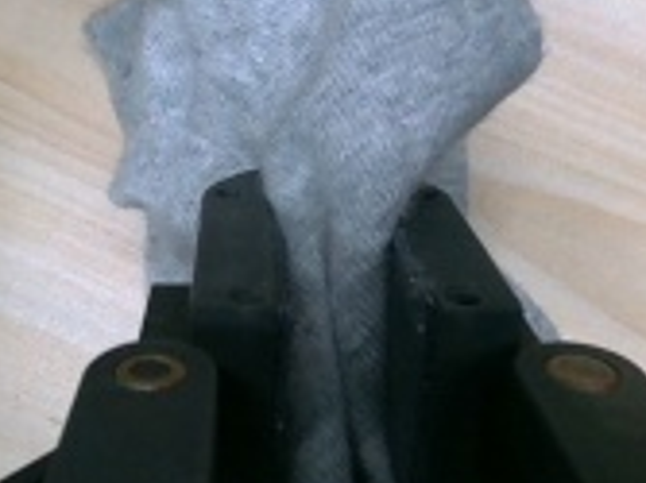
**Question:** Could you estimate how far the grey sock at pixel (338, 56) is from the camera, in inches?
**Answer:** Around 4.0 inches

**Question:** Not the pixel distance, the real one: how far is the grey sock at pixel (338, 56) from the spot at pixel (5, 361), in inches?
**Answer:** Around 4.7 inches

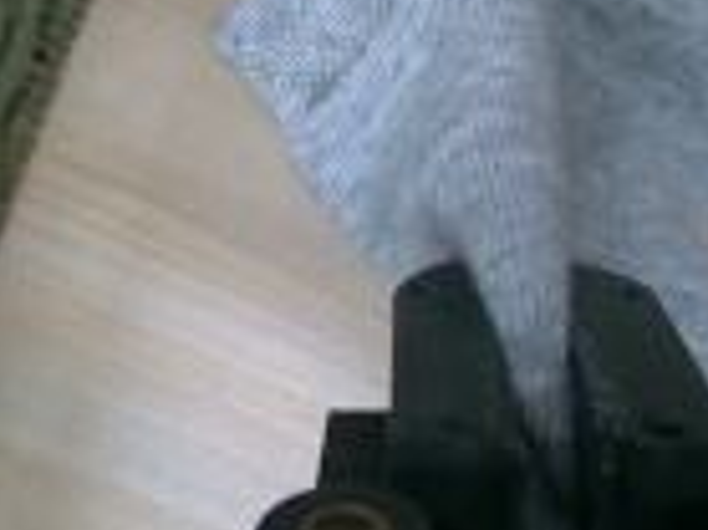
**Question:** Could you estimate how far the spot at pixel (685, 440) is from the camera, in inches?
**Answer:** Around 3.0 inches

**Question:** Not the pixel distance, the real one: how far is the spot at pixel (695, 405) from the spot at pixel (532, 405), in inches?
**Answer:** Around 0.6 inches

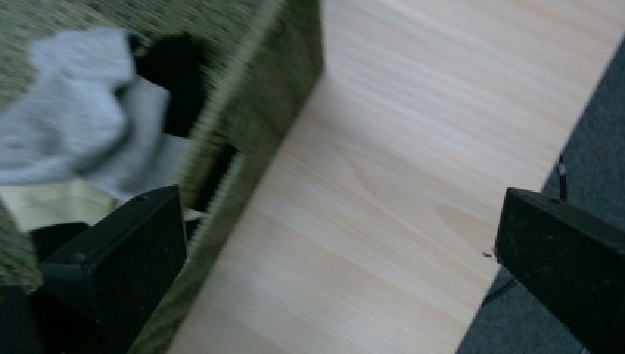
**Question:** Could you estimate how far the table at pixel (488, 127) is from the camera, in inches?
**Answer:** Around 9.2 inches

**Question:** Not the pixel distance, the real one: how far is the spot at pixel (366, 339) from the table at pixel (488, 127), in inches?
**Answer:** Around 7.0 inches

